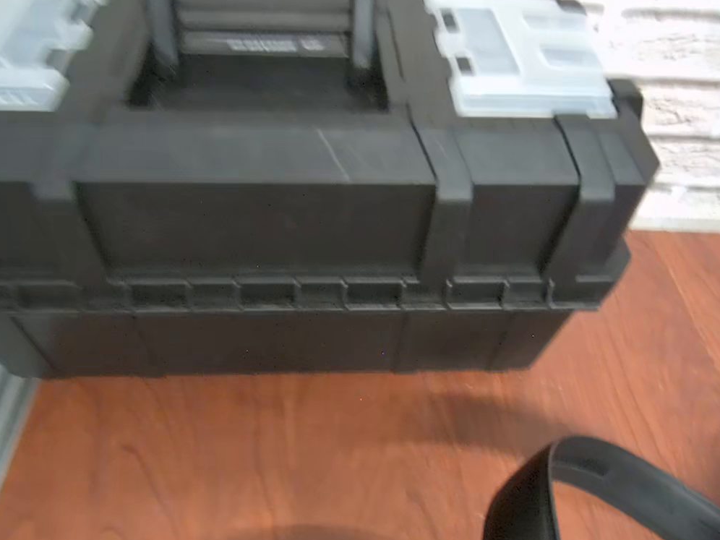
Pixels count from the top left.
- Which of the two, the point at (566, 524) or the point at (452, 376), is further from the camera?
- The point at (452, 376)
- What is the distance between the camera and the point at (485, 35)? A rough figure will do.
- About 0.31 m
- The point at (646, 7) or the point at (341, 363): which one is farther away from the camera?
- The point at (646, 7)
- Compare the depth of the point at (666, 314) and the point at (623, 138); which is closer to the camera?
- The point at (623, 138)
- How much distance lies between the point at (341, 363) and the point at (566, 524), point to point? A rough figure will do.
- About 0.18 m
